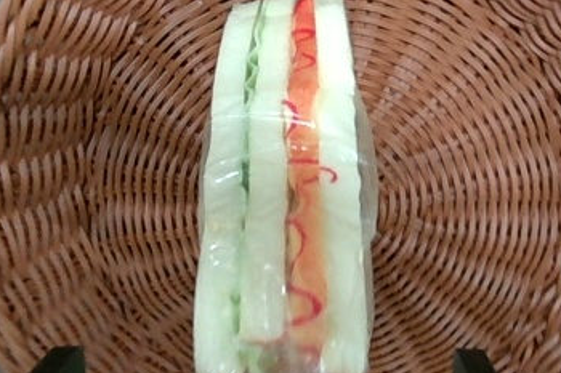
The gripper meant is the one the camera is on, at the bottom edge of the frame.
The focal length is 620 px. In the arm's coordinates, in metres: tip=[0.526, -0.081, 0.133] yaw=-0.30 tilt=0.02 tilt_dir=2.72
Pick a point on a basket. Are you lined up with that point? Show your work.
Basket: pixel (555, 88)
Spot straight below the gripper: (275, 353)
Gap right in the picture ≈ 0.112 m
Gap up in the picture ≈ 0.065 m
Picture right, in the arm's axes = (cos(yaw), sin(yaw)) = (cos(-0.30), sin(-0.30)) = (0.955, -0.296)
Picture up, in the arm's axes = (-sin(yaw), cos(yaw)) = (0.296, 0.955)
Move = gap right × picture right + gap up × picture up = 0.112 × (0.955, -0.296) + 0.065 × (0.296, 0.955) = (0.126, 0.029) m
New position = tip + move = (0.526, -0.081) + (0.126, 0.029) = (0.652, -0.052) m
Length of the move = √(0.126² + 0.029²) = 0.129 m
Lined up (within 0.02 m)? 0.129 ≥ 0.02, so no
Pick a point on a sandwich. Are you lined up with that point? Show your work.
Sandwich: pixel (284, 200)
Spot straight below the gripper: (275, 353)
Gap right in the picture ≈ 0.001 m
Gap up in the picture ≈ 0.037 m
Picture right, in the arm's axes = (cos(yaw), sin(yaw)) = (cos(-0.30), sin(-0.30)) = (0.955, -0.296)
Picture up, in the arm's axes = (-sin(yaw), cos(yaw)) = (0.296, 0.955)
Move = gap right × picture right + gap up × picture up = 0.001 × (0.955, -0.296) + 0.037 × (0.296, 0.955) = (0.012, 0.035) m
New position = tip + move = (0.526, -0.081) + (0.012, 0.035) = (0.538, -0.046) m
Length of the move = √(0.012² + 0.035²) = 0.037 m
Lined up (within 0.02 m)? 0.037 ≥ 0.02, so no
